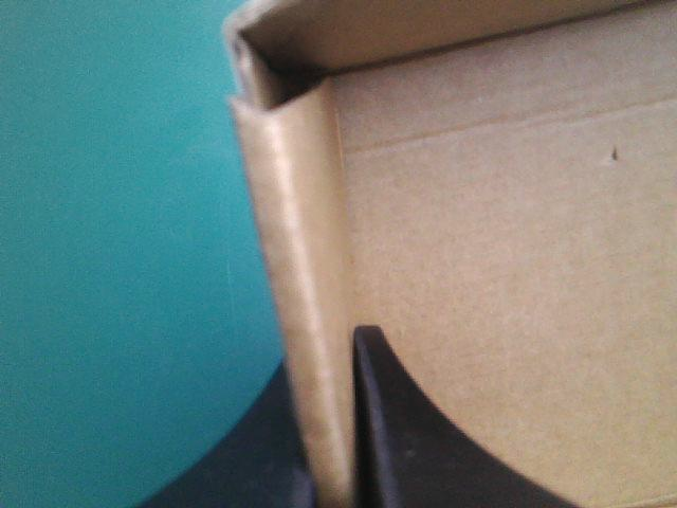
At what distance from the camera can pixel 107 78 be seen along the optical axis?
0.372 metres

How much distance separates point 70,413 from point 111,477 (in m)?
0.046

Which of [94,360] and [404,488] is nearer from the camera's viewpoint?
[404,488]

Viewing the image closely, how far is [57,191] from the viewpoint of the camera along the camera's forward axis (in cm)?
35.4

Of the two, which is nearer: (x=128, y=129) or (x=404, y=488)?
(x=404, y=488)

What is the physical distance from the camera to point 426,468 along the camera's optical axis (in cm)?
6.6

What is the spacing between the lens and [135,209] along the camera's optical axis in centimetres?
34.7

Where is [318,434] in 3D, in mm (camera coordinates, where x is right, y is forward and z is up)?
(-2, 78, -31)

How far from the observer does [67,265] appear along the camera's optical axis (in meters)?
0.341

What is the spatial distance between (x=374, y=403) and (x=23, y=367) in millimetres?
320

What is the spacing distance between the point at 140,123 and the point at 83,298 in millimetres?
123

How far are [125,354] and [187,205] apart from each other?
10.0 centimetres

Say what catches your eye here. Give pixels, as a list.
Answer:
- upright wall (302,266)

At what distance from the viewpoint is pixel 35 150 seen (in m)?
0.362

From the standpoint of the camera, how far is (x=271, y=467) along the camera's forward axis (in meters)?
0.067

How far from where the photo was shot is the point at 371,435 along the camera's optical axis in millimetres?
76

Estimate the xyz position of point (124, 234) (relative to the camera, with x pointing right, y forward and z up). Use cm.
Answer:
(-13.7, 34.3, -0.4)

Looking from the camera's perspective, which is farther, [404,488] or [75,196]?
[75,196]
